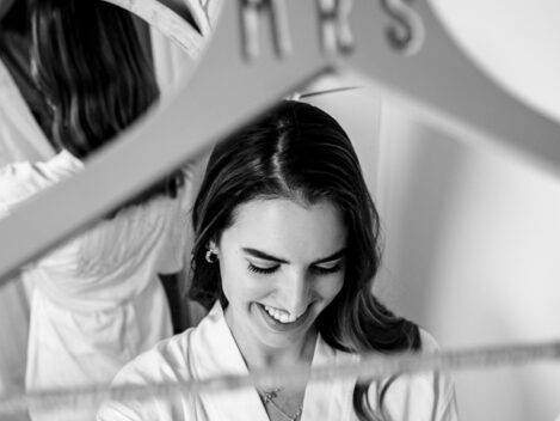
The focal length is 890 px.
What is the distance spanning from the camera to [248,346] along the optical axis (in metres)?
0.97

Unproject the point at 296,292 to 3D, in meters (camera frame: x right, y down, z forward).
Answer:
(0.02, 0.08, 0.88)

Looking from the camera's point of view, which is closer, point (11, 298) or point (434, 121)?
point (434, 121)

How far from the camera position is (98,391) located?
0.43m

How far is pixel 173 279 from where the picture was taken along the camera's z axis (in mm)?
1098

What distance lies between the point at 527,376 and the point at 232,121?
88cm

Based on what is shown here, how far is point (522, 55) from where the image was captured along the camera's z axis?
1.06 meters

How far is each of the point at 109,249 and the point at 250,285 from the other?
0.21m

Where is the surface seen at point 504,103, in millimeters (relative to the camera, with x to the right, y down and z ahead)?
(108, -51, 437)

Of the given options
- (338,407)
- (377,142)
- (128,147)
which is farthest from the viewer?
(377,142)

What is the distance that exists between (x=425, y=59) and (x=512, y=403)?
90cm

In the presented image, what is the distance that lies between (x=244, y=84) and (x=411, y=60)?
0.08 meters

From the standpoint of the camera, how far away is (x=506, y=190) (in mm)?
1140

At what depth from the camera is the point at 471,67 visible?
439mm

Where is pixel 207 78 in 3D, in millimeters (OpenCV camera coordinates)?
(-35, -62, 428)

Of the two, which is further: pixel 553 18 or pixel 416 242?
pixel 416 242

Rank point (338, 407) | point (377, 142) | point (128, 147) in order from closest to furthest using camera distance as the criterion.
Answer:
point (128, 147) < point (338, 407) < point (377, 142)

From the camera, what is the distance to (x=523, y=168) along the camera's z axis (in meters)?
1.09

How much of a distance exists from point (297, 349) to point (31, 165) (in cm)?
35

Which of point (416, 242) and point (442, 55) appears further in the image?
point (416, 242)

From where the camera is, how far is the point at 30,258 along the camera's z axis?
0.43m

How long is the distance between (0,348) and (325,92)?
20.4 inches

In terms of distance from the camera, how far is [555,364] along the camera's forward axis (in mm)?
1121
